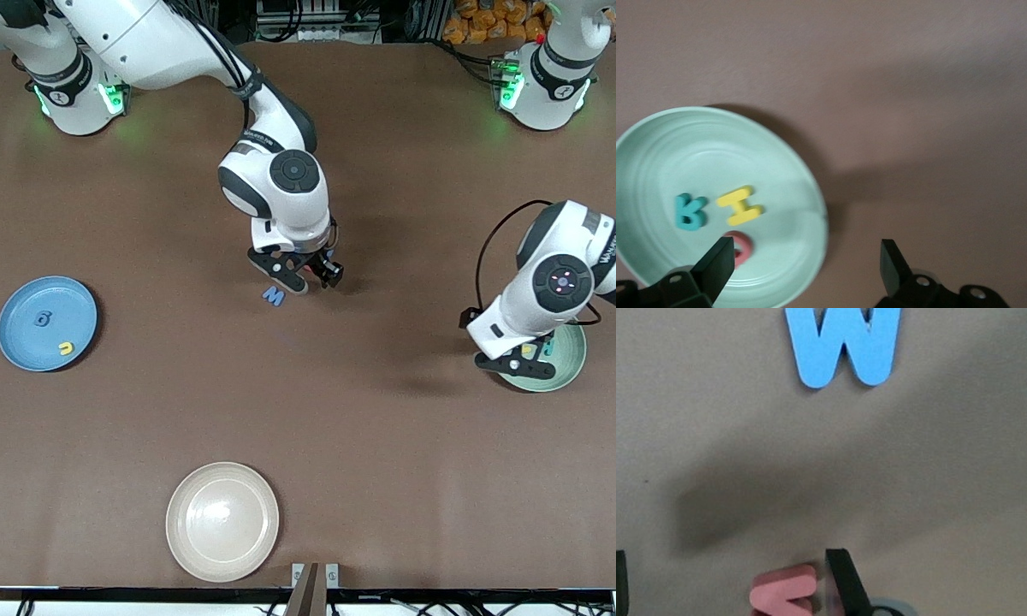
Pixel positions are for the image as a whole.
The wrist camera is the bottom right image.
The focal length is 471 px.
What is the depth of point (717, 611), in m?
0.184
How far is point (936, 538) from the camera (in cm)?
17.5
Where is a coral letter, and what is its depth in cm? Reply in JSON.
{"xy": [781, 614], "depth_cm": 17.5}
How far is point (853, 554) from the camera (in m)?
0.177
